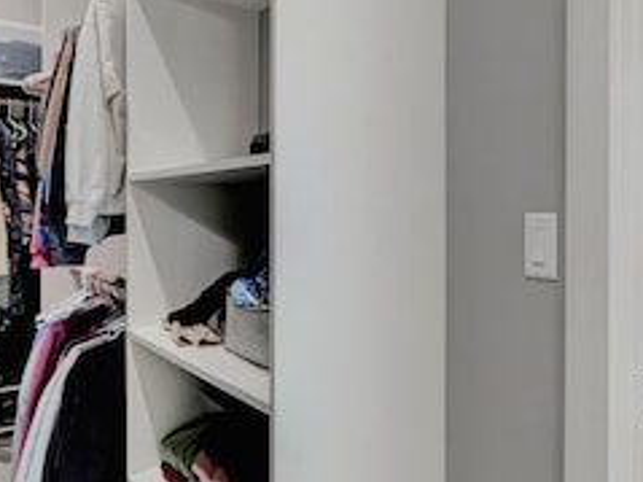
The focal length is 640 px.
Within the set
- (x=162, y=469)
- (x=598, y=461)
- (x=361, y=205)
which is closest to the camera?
(x=598, y=461)

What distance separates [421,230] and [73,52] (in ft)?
4.46

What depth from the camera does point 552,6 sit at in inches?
41.0

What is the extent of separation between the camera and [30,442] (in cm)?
194

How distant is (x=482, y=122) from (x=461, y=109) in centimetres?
6

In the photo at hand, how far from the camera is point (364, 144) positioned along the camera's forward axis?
3.81ft

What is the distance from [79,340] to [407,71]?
1.34 m

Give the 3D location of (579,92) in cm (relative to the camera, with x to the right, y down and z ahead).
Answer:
(43, -24, 98)

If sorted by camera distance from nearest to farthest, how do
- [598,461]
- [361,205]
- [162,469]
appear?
[598,461], [361,205], [162,469]

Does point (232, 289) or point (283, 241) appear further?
point (232, 289)

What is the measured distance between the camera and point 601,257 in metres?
0.96

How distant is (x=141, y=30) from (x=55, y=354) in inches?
38.7

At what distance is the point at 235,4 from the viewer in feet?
6.31

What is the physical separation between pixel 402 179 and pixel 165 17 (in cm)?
98

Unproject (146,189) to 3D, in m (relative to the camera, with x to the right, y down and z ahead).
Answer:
(-0.44, -0.14, 1.83)

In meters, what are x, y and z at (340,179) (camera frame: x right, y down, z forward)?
(0.04, -0.11, 1.14)

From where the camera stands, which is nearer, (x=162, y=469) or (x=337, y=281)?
(x=337, y=281)

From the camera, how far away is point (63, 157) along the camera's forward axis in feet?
7.01

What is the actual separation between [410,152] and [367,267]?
0.24 m

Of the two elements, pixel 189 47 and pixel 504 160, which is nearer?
pixel 504 160

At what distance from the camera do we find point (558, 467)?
1082mm

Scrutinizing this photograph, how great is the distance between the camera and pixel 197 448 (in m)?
1.69

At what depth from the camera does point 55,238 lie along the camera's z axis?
220 cm
